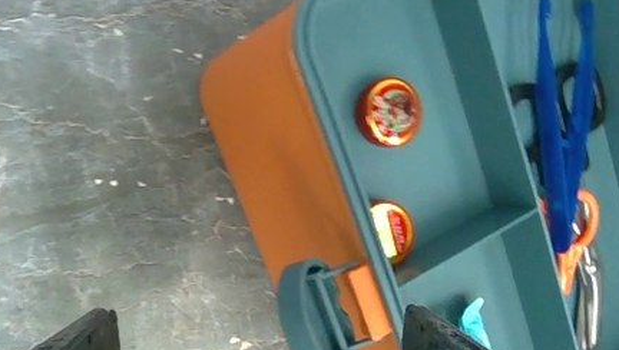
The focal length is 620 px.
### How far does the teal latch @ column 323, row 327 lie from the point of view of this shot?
~21.2 centimeters

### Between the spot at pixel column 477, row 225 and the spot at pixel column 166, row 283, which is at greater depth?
the spot at pixel column 166, row 283

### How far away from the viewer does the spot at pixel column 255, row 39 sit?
~24.1 centimeters

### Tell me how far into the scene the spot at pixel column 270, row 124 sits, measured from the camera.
~24.6 centimeters

